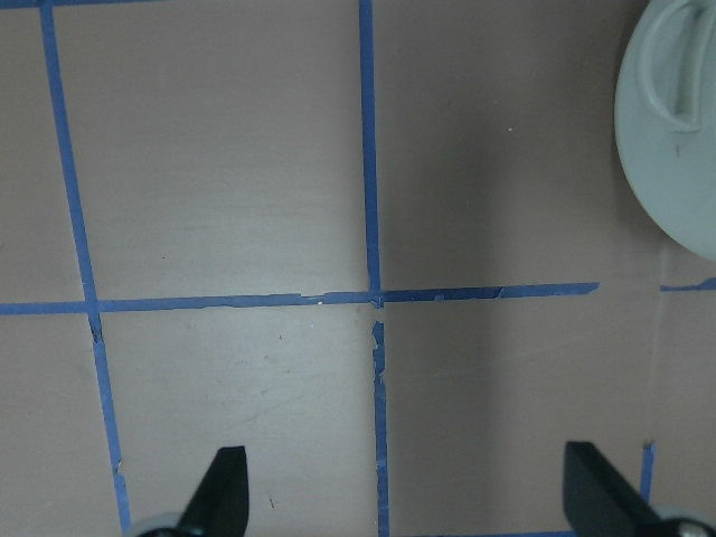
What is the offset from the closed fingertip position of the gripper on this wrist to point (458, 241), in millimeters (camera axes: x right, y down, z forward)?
(65, -80, 259)

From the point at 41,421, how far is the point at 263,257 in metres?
0.25

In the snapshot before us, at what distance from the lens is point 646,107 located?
36.0 cm

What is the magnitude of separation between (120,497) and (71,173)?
29.4cm

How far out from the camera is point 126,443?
0.46 meters

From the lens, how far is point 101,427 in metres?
0.46

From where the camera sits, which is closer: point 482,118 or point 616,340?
point 482,118

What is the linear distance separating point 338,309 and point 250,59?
0.678 feet

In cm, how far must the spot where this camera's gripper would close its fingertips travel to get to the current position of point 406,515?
36.1

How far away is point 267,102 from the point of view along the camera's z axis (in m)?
0.40

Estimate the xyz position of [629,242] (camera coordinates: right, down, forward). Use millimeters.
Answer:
(215, -20, 418)

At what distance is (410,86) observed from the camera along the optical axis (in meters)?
0.39

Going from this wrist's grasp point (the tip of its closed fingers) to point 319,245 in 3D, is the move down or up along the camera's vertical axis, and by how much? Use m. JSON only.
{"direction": "up", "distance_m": 0.076}

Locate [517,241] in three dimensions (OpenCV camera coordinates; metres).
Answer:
(0.125, -0.021, 0.419)

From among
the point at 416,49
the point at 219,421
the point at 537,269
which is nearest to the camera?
the point at 416,49

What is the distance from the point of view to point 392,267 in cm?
42.5

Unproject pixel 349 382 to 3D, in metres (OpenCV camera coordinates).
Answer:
(-0.012, 0.099, 0.448)

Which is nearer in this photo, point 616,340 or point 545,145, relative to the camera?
point 545,145

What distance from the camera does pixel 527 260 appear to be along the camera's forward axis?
42.2 centimetres

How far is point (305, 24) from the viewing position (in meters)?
0.38

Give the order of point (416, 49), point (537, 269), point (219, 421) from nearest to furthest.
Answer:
point (416, 49) < point (537, 269) < point (219, 421)

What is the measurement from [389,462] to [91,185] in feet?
1.13

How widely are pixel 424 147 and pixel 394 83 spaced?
53mm

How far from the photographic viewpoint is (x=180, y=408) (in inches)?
17.89

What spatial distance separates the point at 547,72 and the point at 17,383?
20.06 inches

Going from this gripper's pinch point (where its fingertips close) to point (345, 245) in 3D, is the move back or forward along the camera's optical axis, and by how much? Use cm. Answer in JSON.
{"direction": "forward", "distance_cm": 26.0}

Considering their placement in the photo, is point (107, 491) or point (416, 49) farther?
point (107, 491)
